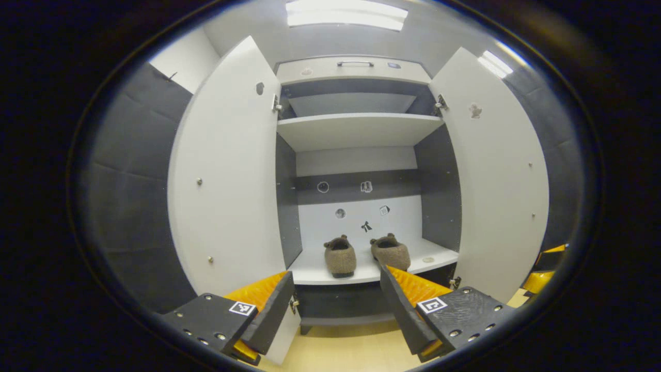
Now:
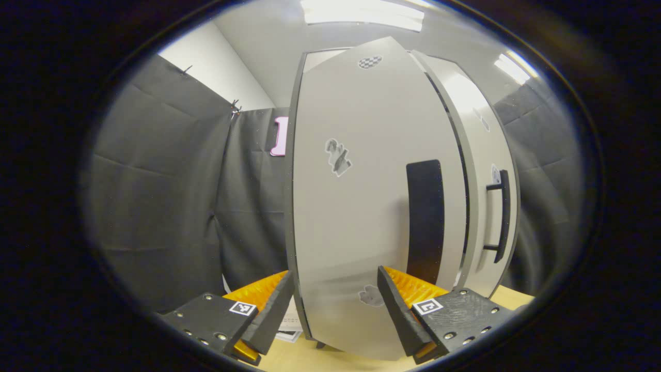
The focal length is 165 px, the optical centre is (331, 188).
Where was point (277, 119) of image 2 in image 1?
hidden
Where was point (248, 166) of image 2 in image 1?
hidden
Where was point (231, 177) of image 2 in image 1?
hidden
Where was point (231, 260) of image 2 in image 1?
hidden
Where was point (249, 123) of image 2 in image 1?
hidden
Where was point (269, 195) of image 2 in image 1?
hidden
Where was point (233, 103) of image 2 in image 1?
hidden
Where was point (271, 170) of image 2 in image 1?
hidden
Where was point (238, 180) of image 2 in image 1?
hidden
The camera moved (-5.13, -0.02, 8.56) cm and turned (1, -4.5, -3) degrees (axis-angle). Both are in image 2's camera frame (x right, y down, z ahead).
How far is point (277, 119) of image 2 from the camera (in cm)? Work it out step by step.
Match in image 1: hidden, so can't triangulate
Depth by eye ~ 95.9 cm
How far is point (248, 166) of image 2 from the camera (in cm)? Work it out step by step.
Match in image 1: hidden, so can't triangulate
Depth by eye ~ 86.3 cm
